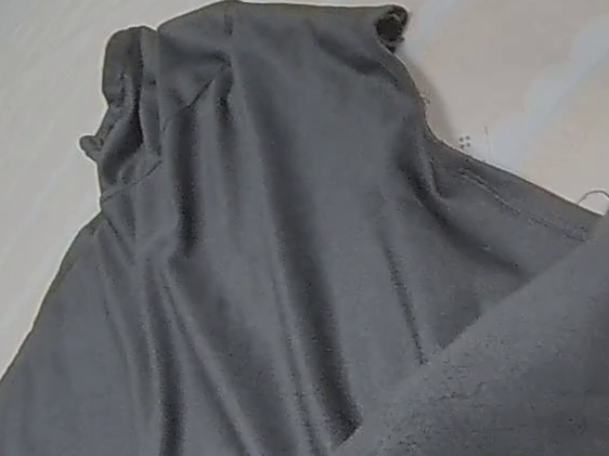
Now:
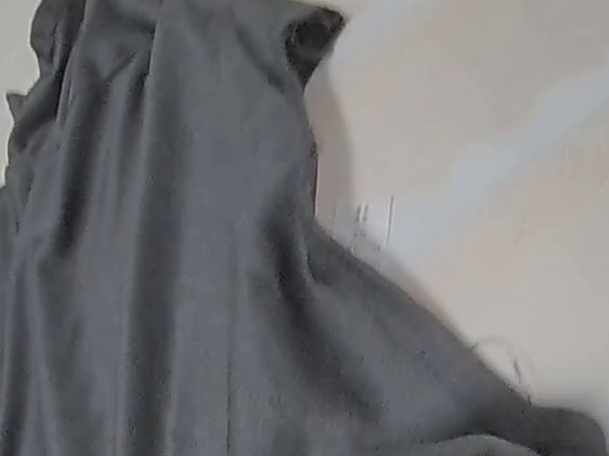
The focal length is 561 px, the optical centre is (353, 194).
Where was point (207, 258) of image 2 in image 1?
[343, 207]
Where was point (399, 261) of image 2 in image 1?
[504, 166]
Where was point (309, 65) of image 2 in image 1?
[391, 51]
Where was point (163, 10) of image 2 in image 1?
[233, 38]
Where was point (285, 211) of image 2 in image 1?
[408, 152]
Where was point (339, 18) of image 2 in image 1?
[405, 14]
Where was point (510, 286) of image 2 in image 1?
[590, 160]
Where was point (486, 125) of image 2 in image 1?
[541, 64]
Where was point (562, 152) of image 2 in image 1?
[601, 69]
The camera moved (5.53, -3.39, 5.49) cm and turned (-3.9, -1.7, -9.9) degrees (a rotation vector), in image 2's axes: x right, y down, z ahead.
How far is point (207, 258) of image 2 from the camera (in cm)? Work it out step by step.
Same point in image 1: (343, 207)
Lens distortion: small
Corrected for the turn = (343, 207) rotated by (3.9, 1.7, 9.9) degrees = (361, 169)
Parallax in x = 361 − 207 = 154 px
Pixels from centre = 361 − 353 = 8 px
Depth = (focal length × move right − pixels from centre × move ahead) / parallax = (561 × 5.53 − 8 × 5.49) / 154 = (3102.33 − 43.92) / 154 = 3058.41 / 154 = 19.9 cm
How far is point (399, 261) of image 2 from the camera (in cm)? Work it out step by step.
Same point in image 1: (504, 166)
Lens distortion: small
Corrected for the turn = (504, 166) rotated by (3.9, 1.7, 9.9) degrees = (529, 156)
Parallax in x = 529 − 399 = 130 px
Pixels from centre = 529 − 353 = 176 px
Depth = (focal length × move right − pixels from centre × move ahead) / parallax = (561 × 5.53 − 176 × 5.49) / 130 = (3102.33 − 966.24) / 130 = 2136.09 / 130 = 16.4 cm
